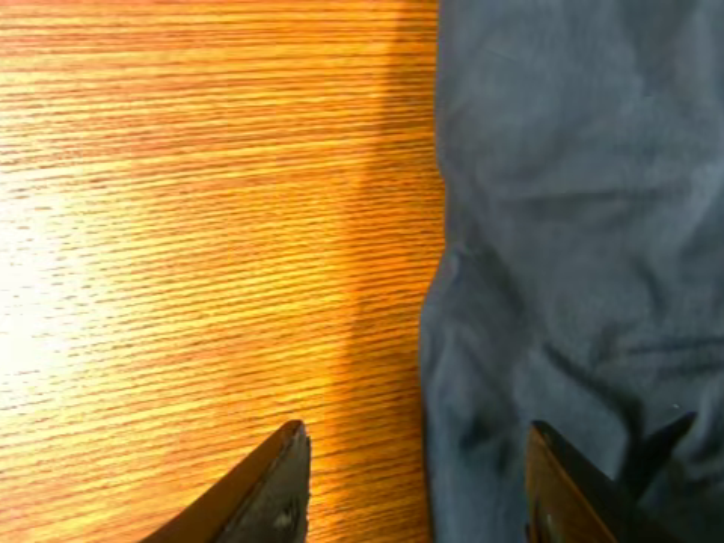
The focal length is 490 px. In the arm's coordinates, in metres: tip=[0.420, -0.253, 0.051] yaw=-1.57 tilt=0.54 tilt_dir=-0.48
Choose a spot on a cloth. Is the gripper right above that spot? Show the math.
Cloth: pixel (667, 287)
Spot straight below the gripper: (366, 381)
Offset right in the picture ≈ 0.109 m
Offset up in the picture ≈ 0.031 m
Picture right, in the arm's axes = (cos(yaw), sin(yaw)) = (cos(-1.57), sin(-1.57)) = (0.001, -1.000)
Picture up, in the arm's axes = (-sin(yaw), cos(yaw)) = (1.000, 0.001)
Move = offset right × picture right + offset up × picture up = 0.109 × (0.001, -1.000) + 0.031 × (1.000, 0.001) = (0.031, -0.109) m
Goal = tip + move = (0.420, -0.253) + (0.031, -0.109) = (0.451, -0.362) m
Length of the move = √(0.031² + (-0.109)²) = 0.113 m
Lined up (within 0.02 m)? 0.113 ≥ 0.02, so no
